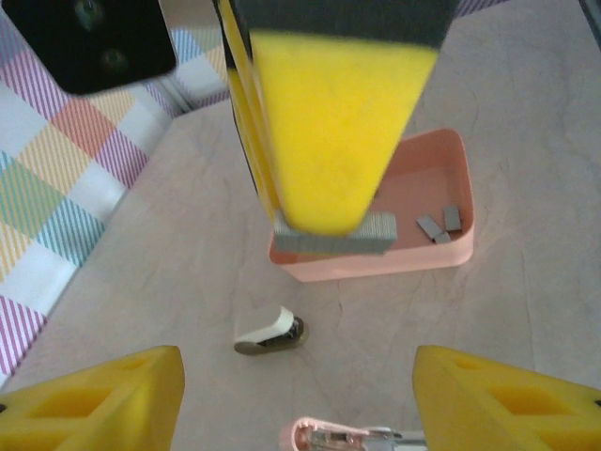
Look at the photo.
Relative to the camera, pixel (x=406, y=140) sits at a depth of 35.2 cm.
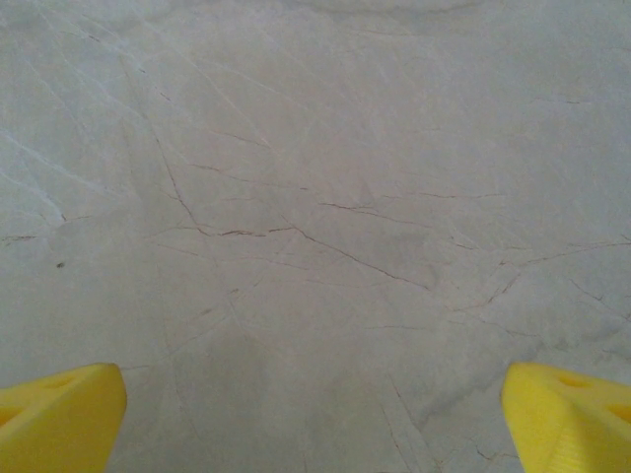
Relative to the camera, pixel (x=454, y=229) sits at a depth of 16.8 cm.
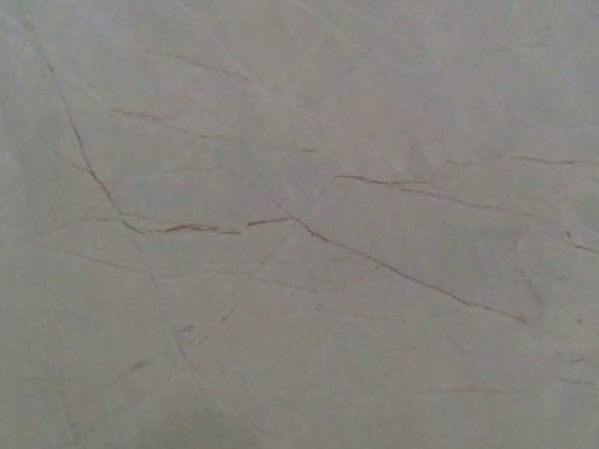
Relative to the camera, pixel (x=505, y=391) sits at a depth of 14.6 cm.
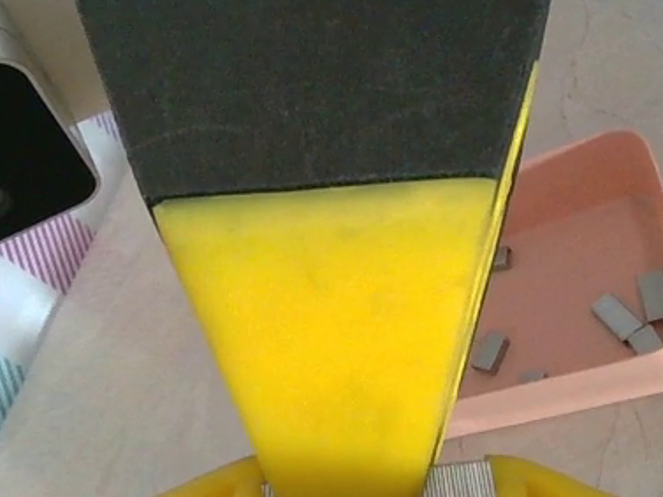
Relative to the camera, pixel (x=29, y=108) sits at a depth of 12.5 cm.
